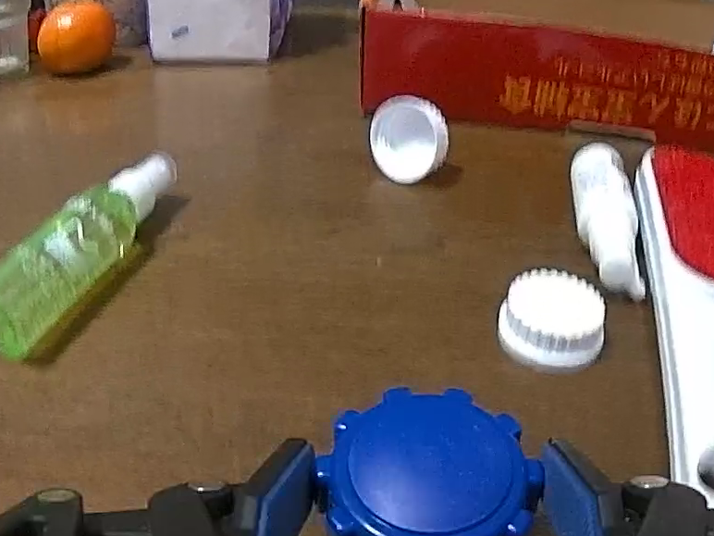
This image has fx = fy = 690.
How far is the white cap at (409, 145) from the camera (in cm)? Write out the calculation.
Actual span: about 4.7 cm
Edge pixels: (409, 95), (409, 183)
Span in the image = 183 - 95 = 88 px
Depth = focal length * actual span / span in the image = 690 * 4.7 / 88 = 36.9 cm
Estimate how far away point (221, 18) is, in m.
0.495
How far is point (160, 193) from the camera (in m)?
0.317
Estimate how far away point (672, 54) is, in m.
0.401
